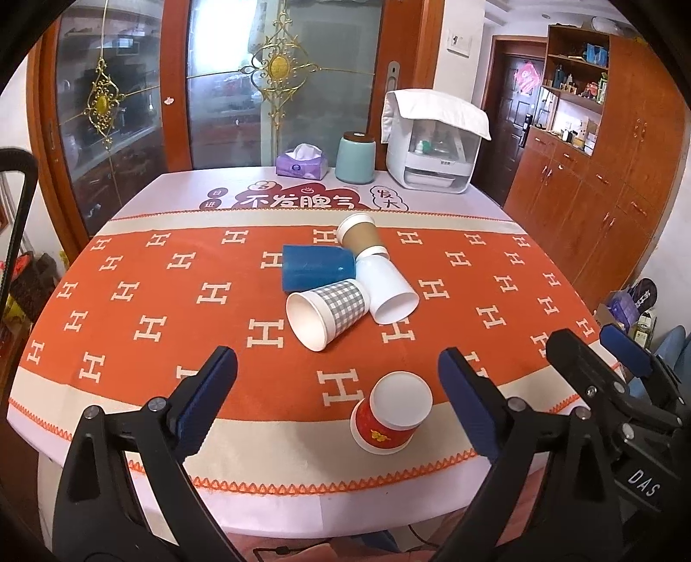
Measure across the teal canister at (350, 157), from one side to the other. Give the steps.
Actual size: about 10.8 cm
Edge pixels: (336, 157), (375, 159)
Size in pixels = sqrt((375 - 336)^2 + (159 - 157)^2) = 39 px
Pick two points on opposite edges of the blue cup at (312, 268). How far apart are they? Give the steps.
Actual size: about 10.1 cm
Edge pixels: (281, 268), (355, 268)
Size in pixels = 355 - 281 = 74 px
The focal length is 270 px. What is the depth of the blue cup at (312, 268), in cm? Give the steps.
Depth = focal length * actual size / size in pixels = 270 * 10.1 / 74 = 36.9 cm
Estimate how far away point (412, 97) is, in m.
0.57
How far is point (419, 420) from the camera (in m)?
0.19
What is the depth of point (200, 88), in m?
0.60
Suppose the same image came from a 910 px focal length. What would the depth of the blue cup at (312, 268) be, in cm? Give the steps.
Depth = focal length * actual size / size in pixels = 910 * 10.1 / 74 = 124.2 cm
